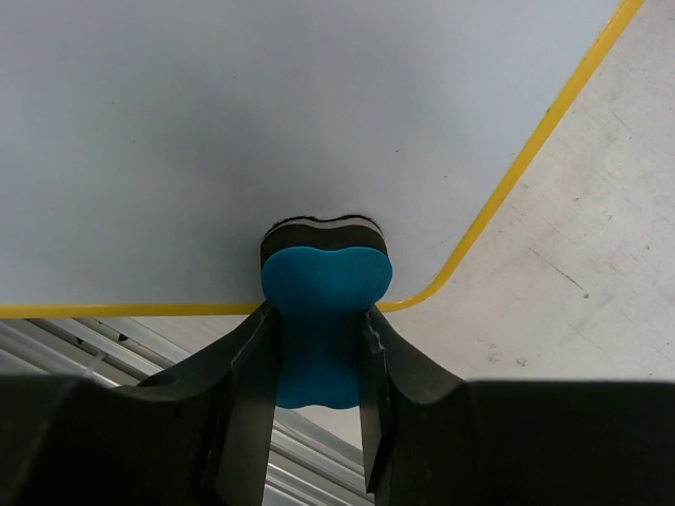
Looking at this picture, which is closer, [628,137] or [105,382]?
[628,137]

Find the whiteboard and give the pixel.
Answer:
(264,105)

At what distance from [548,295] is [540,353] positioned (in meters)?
0.035

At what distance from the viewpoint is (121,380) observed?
238mm

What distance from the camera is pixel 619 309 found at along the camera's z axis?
0.683 ft

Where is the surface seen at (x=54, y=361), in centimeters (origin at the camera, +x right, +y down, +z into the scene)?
(-16.2, 5.8, 23.4)

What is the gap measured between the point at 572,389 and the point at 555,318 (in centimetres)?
20.1

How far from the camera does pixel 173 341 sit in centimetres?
22.5

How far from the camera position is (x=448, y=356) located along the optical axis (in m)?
0.223

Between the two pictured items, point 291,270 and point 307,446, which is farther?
point 307,446

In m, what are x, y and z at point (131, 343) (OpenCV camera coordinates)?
(-0.116, 0.047, 0.230)

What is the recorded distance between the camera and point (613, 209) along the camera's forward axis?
0.187 meters

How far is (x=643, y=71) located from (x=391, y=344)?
160 mm

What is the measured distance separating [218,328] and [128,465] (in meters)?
0.182

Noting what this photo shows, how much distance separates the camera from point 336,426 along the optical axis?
246 mm

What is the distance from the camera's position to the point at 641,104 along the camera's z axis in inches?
6.65

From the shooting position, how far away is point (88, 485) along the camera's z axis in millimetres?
36

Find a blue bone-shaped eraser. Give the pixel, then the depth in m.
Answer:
(325, 285), 0.132 m
